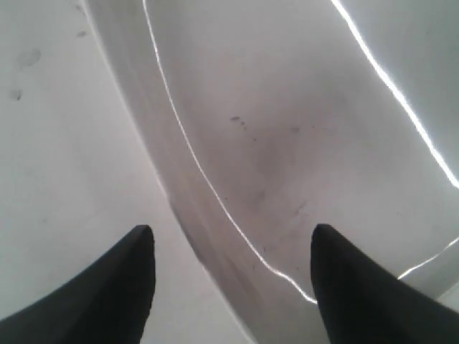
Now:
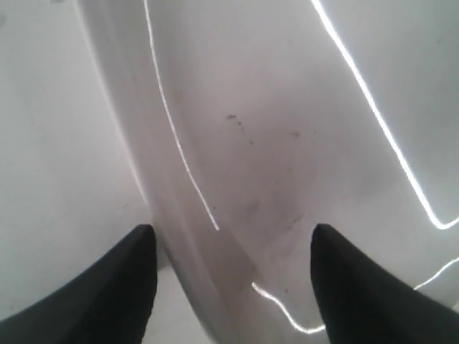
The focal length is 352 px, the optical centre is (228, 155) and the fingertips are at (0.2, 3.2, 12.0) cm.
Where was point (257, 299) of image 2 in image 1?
[270, 276]
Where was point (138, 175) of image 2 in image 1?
[156, 172]
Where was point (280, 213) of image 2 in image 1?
[286, 201]
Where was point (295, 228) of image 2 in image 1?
[301, 213]
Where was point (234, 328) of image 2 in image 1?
[251, 303]
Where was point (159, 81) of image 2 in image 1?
[166, 86]
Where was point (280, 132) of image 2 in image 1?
[282, 129]
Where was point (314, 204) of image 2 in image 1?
[317, 190]
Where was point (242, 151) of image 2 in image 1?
[247, 148]
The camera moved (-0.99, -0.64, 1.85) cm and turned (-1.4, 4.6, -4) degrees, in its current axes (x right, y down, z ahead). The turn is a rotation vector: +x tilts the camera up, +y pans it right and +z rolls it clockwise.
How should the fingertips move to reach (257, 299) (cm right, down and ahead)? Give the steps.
In image 1: (270, 276)
Lens distortion: small
Corrected for the turn = (270, 276) rotated by (1.4, -4.6, 4) degrees = (233, 267)
Parallax in y = 267 - 299 = -32 px
Pixels from centre = 267 - 155 = 112 px
Depth = (focal length × move down - pixels from centre × move ahead) / parallax = (352 × (-0.64) - 112 × 1.85) / (-32) = (-225.28 - 207.2) / (-32) = -432.48 / (-32) = 13.5 cm
Right of the camera = (x - centre x) × depth / focal length = (257 - 228) × 13.5 / 352 = 1.1 cm
Down from the camera = (y - centre y) × depth / focal length = (299 - 155) × 13.5 / 352 = 5.5 cm
From the fingertips = (right, down, depth) - fingertips = (1.1, 5.5, 13.5) - (0.2, 3.2, 12.0) = (0.9, 2.3, 1.5) cm
Would closing now pinch that exact spot? no
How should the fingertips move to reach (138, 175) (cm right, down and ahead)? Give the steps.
In image 1: (156, 172)
Lens distortion: small
Corrected for the turn = (156, 172) rotated by (1.4, -4.6, 4) degrees = (125, 157)
Parallax in y = 157 - 175 = -18 px
Pixels from centre = 157 - 155 = 2 px
Depth = (focal length × move down - pixels from centre × move ahead) / parallax = (352 × (-0.64) - 2 × 1.85) / (-18) = (-225.28 - 3.7) / (-18) = -228.98 / (-18) = 12.7 cm
Right of the camera = (x - centre x) × depth / focal length = (138 - 228) × 12.7 / 352 = -3.2 cm
Down from the camera = (y - centre y) × depth / focal length = (175 - 155) × 12.7 / 352 = 0.7 cm
From the fingertips = (right, down, depth) - fingertips = (-3.2, 0.7, 12.7) - (0.2, 3.2, 12.0) = (-3.4, -2.5, 0.7) cm
Would closing now pinch that exact spot? no
